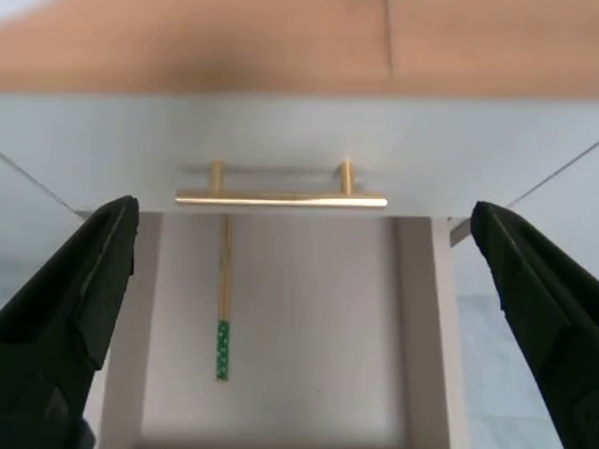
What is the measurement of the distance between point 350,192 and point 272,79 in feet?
0.37

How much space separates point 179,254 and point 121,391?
0.19 metres

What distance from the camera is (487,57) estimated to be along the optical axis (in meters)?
0.22

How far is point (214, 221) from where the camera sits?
593mm

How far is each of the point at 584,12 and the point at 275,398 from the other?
0.48 m

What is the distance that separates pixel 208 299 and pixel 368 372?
0.22 meters

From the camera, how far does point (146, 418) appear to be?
1.702ft

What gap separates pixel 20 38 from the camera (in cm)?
20.2

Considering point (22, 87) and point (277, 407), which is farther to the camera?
point (277, 407)

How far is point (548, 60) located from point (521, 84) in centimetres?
2.1

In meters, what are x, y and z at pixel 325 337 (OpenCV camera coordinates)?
(0.031, 0.142, 0.560)

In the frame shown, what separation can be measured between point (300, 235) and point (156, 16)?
0.40 meters

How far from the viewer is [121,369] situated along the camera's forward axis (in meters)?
0.44

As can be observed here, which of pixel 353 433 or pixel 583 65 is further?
pixel 353 433

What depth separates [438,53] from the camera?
21.7 cm

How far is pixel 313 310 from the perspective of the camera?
56.8 cm

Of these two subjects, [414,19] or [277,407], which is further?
[277,407]

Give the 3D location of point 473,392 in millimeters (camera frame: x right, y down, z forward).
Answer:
(336, 327, 878)

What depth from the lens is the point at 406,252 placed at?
55.7cm

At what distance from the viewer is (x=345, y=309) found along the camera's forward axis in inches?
22.43

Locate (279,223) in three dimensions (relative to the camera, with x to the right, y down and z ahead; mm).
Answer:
(-29, -1, 592)
